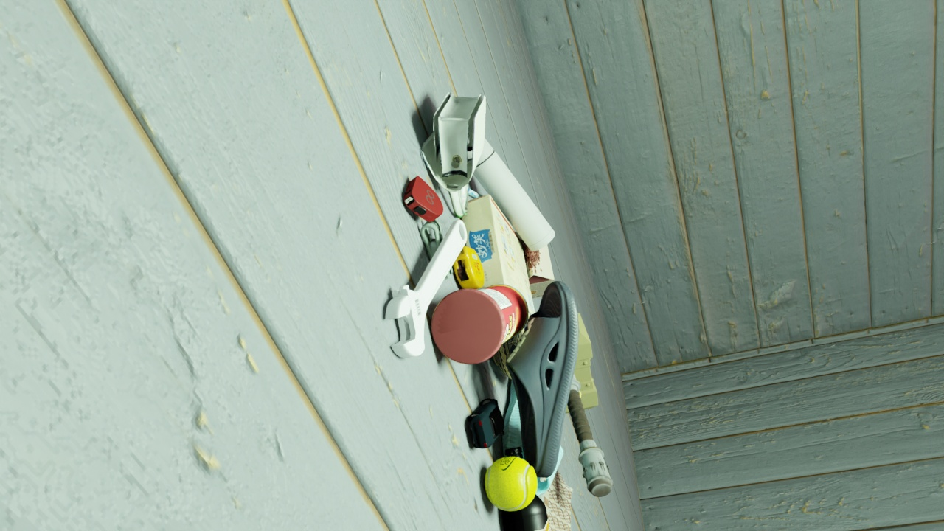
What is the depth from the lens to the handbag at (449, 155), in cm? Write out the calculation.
Opposite edges: (485, 97), (452, 211)
Actual size parallel to the image plane ≈ 17.2 cm
Apparent size = √((485 - 452)² + (211 - 97)²) = 119 px
Focal length ≈ 680 px
Depth = focal length × actual size / apparent size = 680 × 17.2 / 119 = 98.3 cm
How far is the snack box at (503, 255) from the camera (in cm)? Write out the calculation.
Opposite edges: (485, 195), (529, 316)
Actual size parallel to the image plane ≈ 20.9 cm
Apparent size = √((529 - 485)² + (316 - 195)²) = 129 px
Depth = focal length × actual size / apparent size = 680 × 20.9 / 129 = 110.2 cm
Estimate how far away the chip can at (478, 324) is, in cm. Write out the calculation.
Opposite edges: (430, 321), (525, 321)
Actual size parallel to the image plane ≈ 12.2 cm
Apparent size = 525 - 430 = 95 px
Depth = focal length × actual size / apparent size = 680 × 12.2 / 95 = 87.3 cm
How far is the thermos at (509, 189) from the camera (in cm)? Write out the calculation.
Opposite edges: (480, 157), (548, 245)
Actual size parallel to the image plane ≈ 18.9 cm
Apparent size = √((548 - 480)² + (245 - 157)²) = 111 px
Depth = focal length × actual size / apparent size = 680 × 18.9 / 111 = 115.8 cm
